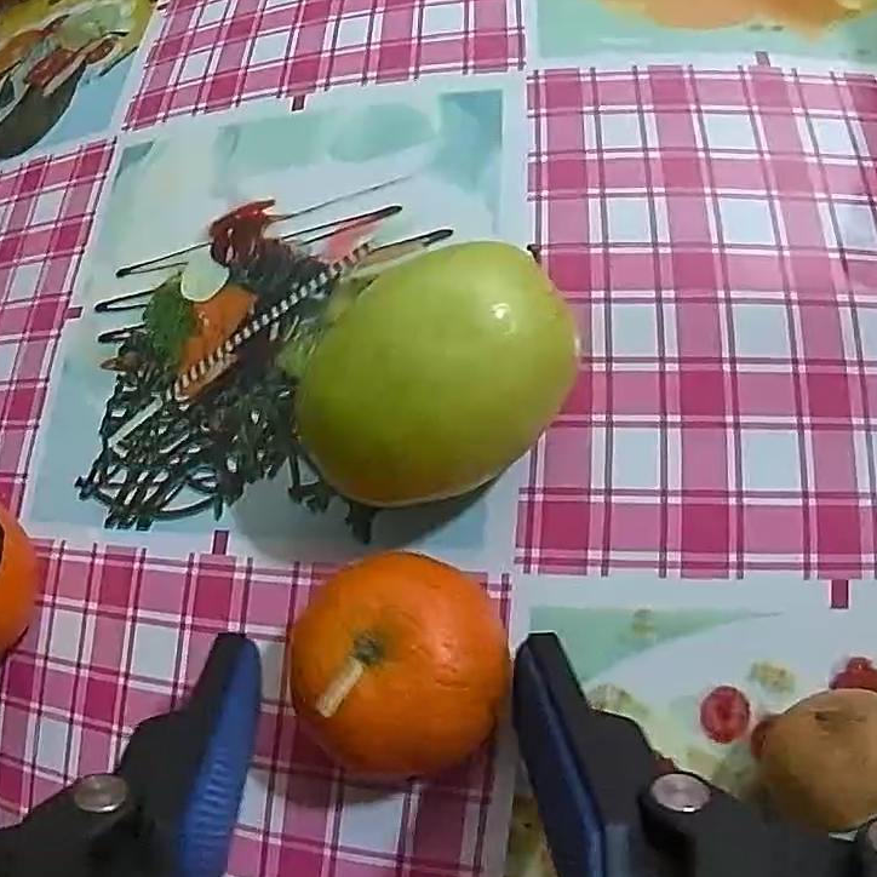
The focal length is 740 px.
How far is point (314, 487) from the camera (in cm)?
15.3
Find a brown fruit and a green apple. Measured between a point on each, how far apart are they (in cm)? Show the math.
Brown fruit: pixel (836, 747), depth ≈ 9.2 cm
Green apple: pixel (435, 389), depth ≈ 11.3 cm
Offset across the image ≈ 8.2 cm
Depth offset = 11.3 - 9.2 = 2.1 cm
Distance = √(offset across the image² + depth offset²) = √(8.2² + 2.1²) = 8.5 cm
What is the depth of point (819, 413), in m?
0.125
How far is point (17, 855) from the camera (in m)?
0.062
